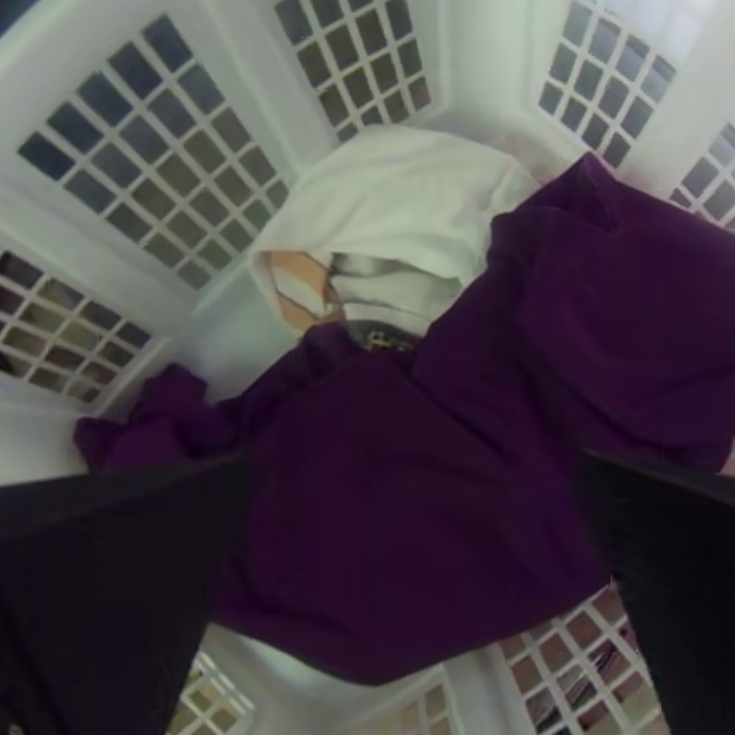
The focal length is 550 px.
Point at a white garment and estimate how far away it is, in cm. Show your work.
Location: (392, 203)
Endpoints: (292, 331), (470, 139)
Size in pixels = √((470 - 292)² + (331 - 139)²) = 262 px
Actual size ≈ 18.1 cm
Depth = focal length · actual size / size in pixels = 550 · 18.1 / 262 = 38.0 cm
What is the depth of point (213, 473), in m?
0.087
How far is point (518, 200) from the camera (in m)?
0.360
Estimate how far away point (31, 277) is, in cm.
26.0
